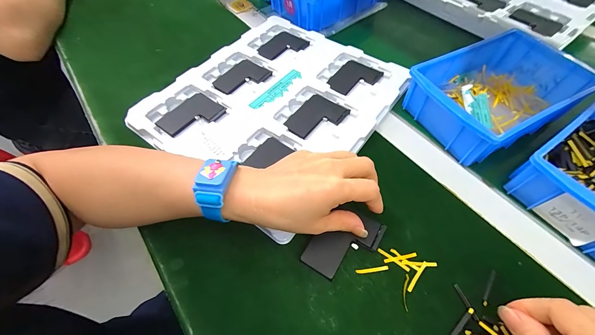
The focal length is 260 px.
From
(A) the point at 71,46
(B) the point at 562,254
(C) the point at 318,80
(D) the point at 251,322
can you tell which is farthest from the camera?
(A) the point at 71,46

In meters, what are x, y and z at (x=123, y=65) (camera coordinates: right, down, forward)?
(-0.366, -0.215, 0.551)

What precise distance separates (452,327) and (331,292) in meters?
0.107

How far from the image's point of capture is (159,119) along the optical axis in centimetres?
35.5

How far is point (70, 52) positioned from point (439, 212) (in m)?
0.682

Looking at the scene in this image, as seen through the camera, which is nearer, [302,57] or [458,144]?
[458,144]

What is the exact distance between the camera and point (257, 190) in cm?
22.3

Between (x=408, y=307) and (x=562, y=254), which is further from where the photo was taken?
(x=562, y=254)

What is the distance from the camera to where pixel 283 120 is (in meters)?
0.356

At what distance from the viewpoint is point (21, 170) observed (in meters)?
0.229

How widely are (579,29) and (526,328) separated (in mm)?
526

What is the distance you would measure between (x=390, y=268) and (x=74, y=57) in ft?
2.168

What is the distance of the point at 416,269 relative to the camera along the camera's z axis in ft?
0.837

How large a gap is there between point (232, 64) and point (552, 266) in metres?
0.473

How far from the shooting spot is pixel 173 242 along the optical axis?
268 mm

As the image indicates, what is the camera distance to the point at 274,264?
25.6cm

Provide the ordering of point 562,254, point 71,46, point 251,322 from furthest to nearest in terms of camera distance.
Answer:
point 71,46
point 562,254
point 251,322

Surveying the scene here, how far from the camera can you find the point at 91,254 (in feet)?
3.342

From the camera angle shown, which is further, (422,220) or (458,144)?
(458,144)

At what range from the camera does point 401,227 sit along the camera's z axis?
276 mm

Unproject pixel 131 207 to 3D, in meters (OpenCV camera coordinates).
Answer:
(-0.152, 0.037, 0.239)

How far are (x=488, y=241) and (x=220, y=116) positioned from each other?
13.72 inches

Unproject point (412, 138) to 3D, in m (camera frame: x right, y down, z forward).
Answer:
(0.153, -0.039, 0.350)
